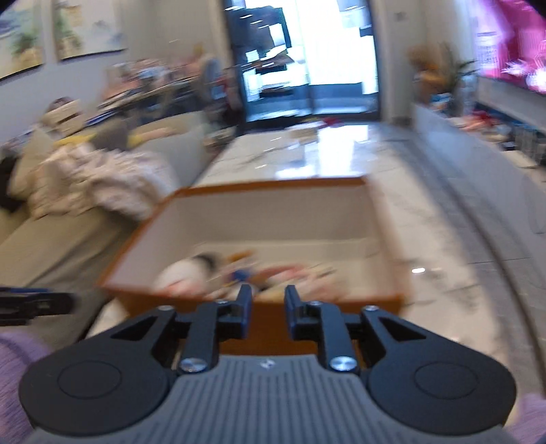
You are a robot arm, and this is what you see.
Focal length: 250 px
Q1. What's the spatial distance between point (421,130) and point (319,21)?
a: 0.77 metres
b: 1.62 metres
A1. b

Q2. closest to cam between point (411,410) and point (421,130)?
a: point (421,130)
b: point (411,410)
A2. b

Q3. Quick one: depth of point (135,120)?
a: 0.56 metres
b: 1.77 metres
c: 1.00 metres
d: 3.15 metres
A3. b

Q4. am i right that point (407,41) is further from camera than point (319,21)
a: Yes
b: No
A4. b

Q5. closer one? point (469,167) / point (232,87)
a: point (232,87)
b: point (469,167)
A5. b

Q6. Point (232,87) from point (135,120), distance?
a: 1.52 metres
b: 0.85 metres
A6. b

